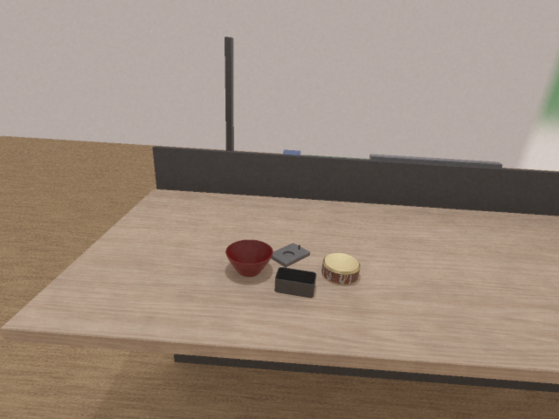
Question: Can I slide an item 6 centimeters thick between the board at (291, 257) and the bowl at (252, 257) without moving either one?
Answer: Nope

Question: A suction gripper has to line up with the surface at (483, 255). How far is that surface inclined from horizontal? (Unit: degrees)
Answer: 0

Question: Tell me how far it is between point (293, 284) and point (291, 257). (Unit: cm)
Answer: 14

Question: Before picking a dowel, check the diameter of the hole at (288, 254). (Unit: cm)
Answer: 3

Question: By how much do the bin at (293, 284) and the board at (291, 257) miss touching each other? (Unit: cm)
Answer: 5

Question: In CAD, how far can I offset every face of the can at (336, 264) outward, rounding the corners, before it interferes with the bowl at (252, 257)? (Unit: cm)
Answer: 12

